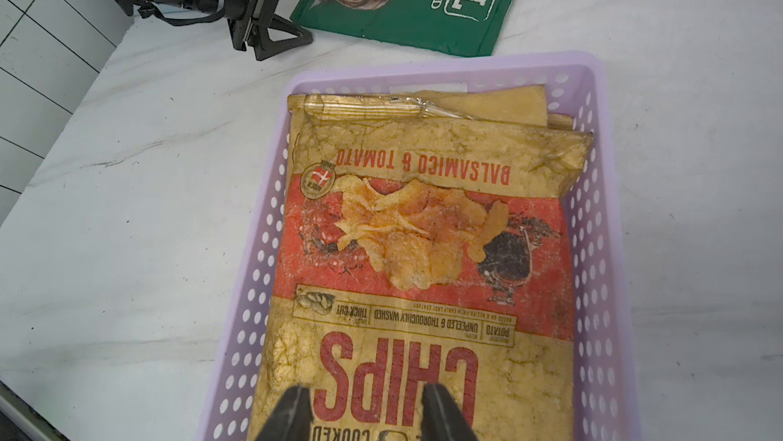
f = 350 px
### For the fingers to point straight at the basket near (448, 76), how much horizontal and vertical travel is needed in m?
0.07 m to the right; 0.05 m up

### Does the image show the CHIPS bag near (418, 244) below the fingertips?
no

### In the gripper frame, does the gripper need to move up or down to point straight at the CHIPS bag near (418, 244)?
down

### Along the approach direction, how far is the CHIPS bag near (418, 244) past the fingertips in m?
0.15 m

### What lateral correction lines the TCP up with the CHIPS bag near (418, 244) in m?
0.04 m to the right

